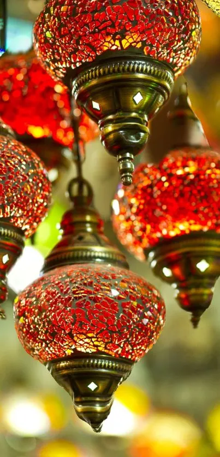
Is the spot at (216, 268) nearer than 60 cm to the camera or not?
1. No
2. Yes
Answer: 1.
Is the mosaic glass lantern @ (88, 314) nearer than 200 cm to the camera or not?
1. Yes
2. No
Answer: 1.
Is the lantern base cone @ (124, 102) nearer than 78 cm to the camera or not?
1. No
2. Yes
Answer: 1.
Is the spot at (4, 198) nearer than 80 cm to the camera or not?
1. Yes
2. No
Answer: 2.
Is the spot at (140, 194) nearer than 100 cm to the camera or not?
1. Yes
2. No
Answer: 2.
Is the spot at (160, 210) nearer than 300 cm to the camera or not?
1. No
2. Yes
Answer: 2.
